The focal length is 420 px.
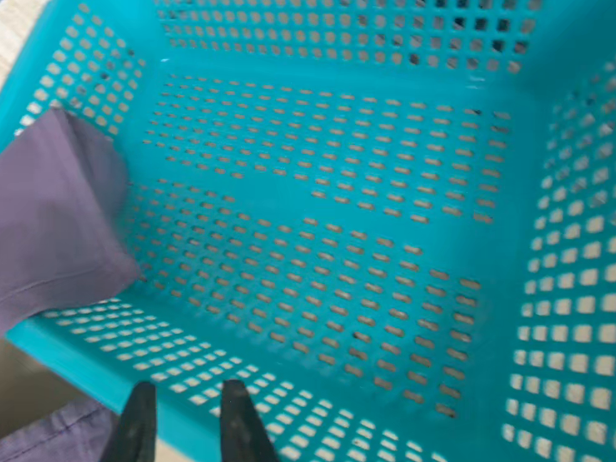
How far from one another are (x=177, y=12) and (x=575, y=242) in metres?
0.28

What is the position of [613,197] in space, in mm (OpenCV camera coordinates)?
(115, -15, 209)

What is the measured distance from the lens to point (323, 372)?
26.3 cm

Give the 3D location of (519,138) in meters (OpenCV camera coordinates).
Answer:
(0.115, -0.053, 0.282)

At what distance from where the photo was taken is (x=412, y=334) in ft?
0.87

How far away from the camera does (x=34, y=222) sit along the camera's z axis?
23.5 cm

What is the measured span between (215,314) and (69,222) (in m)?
0.11

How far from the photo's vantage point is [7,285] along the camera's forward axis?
205 mm

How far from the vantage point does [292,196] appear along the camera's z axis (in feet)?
0.97

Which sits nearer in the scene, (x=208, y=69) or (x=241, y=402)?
(x=241, y=402)

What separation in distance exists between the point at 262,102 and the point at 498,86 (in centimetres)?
14.9

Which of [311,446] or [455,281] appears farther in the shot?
[455,281]

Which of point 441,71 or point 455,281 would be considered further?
point 441,71

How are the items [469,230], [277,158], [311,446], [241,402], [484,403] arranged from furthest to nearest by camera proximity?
[277,158], [469,230], [484,403], [311,446], [241,402]

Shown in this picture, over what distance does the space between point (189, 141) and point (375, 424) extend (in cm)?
21.3

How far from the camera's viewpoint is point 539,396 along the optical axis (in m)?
0.22

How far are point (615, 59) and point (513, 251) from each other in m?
0.10

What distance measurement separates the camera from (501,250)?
269 millimetres

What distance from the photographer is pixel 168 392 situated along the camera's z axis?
181 millimetres

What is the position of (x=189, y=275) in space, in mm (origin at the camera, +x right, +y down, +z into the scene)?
(-82, 29, 289)

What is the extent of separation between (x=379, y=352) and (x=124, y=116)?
0.25m

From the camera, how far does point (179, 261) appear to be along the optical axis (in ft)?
0.96

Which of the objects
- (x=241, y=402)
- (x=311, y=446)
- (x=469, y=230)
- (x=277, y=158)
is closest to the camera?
(x=241, y=402)
